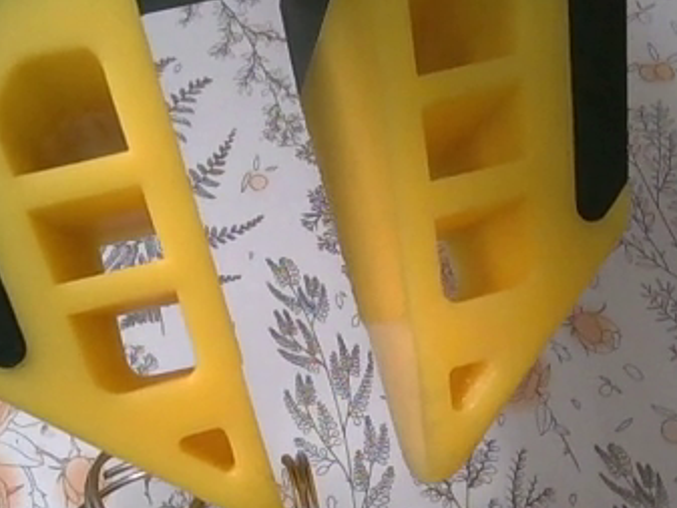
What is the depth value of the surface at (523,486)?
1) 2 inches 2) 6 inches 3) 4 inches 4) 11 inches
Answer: 4
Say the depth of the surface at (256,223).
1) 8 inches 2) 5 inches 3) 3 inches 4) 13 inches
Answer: 4
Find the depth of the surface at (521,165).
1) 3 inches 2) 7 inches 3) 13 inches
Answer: 1
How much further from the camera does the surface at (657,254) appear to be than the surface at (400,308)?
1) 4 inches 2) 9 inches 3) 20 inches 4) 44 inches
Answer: 2
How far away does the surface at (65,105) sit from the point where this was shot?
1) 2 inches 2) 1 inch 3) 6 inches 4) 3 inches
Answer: 4
